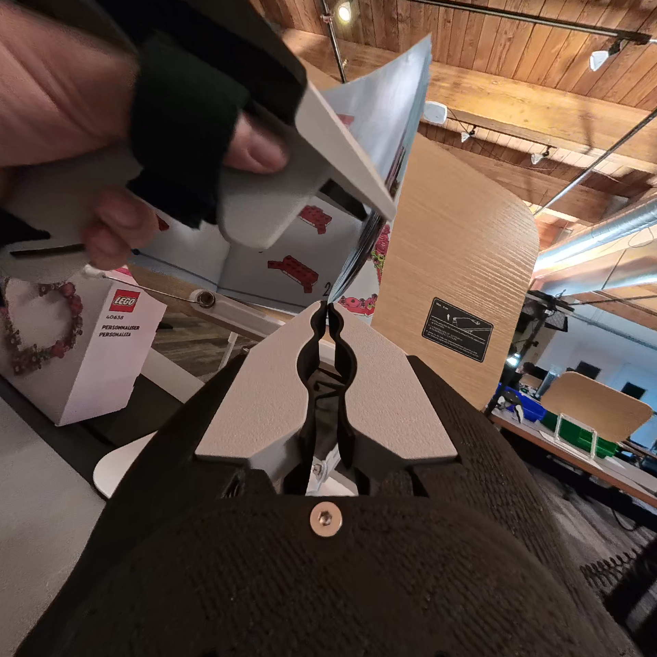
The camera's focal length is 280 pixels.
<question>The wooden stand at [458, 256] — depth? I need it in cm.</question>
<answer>26.1 cm</answer>
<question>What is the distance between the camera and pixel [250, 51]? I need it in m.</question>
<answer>0.076 m</answer>
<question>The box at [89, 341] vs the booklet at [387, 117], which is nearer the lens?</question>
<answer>the booklet</answer>
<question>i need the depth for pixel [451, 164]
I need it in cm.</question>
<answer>26.3 cm</answer>
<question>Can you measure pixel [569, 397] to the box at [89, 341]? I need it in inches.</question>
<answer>69.2 in</answer>
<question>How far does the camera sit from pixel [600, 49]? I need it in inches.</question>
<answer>81.7 in</answer>
